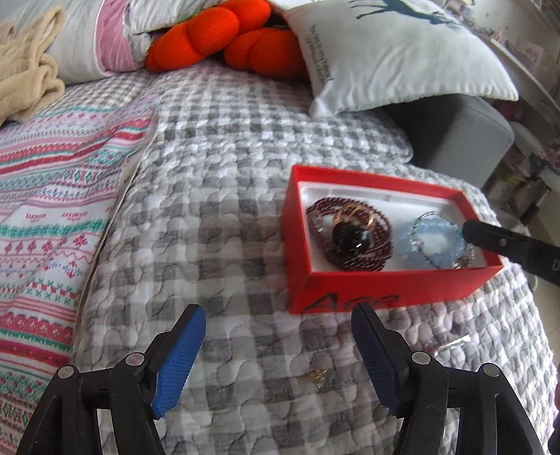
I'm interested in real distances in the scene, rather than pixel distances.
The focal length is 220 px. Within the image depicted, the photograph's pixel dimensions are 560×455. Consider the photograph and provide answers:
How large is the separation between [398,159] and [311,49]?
0.248 m

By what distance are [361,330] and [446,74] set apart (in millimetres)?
424

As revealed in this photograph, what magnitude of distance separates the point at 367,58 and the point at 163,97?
35.4 centimetres

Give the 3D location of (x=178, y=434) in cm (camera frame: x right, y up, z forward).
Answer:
(-5.9, -11.5, 10.8)

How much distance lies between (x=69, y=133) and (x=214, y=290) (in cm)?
43.2

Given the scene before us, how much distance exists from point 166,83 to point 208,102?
173 mm

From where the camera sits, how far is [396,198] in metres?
0.207

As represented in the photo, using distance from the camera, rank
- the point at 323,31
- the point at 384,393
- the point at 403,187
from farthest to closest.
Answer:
the point at 323,31, the point at 403,187, the point at 384,393

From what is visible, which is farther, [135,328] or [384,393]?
[135,328]

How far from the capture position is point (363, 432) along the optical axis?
4.87 inches

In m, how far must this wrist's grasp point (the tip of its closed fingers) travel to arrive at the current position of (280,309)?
0.048

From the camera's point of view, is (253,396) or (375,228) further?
(375,228)

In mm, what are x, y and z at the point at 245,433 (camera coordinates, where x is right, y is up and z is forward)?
(-20, -115, 116)

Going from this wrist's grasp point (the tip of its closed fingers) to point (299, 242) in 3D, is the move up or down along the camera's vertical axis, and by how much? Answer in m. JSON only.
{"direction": "up", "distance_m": 0.030}

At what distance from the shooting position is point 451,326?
182 millimetres

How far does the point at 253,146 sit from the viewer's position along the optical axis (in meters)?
0.296

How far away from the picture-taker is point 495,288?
217 mm

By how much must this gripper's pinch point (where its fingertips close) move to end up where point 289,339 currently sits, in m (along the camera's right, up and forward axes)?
(0.006, -0.035, 0.032)

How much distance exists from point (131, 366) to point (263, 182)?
8.32 inches

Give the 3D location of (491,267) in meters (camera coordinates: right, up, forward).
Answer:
(0.169, -0.026, 0.155)

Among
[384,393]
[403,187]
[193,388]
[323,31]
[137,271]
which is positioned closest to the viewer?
[384,393]

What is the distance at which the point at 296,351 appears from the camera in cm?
15.7

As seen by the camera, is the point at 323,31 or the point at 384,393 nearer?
the point at 384,393

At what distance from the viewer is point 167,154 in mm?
269

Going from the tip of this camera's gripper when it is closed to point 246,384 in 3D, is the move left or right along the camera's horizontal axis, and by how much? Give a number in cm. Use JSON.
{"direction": "left", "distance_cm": 2.1}

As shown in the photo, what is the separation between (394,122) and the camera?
46.1 centimetres

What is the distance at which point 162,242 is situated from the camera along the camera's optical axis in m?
0.191
